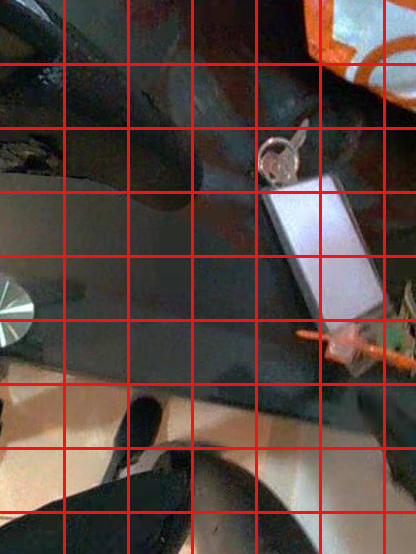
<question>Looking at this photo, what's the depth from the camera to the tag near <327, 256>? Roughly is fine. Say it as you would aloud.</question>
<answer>Twenty-four centimetres</answer>
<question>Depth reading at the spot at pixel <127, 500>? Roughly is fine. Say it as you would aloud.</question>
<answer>Nine centimetres</answer>
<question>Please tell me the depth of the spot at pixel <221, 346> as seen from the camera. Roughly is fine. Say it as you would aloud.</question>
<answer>Twenty-two centimetres</answer>
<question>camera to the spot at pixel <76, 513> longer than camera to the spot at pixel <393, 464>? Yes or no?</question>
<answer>No</answer>
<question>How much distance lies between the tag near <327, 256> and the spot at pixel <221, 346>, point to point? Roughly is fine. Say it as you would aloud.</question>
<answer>Eight centimetres</answer>
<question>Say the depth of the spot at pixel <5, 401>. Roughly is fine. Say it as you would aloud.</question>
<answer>Seventy-three centimetres</answer>
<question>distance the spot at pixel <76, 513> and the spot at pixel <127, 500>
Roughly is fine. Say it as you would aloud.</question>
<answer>One centimetre</answer>
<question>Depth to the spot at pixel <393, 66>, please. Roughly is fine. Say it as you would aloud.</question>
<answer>Twenty-five centimetres</answer>
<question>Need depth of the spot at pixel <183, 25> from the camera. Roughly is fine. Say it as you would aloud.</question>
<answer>Twenty-four centimetres</answer>
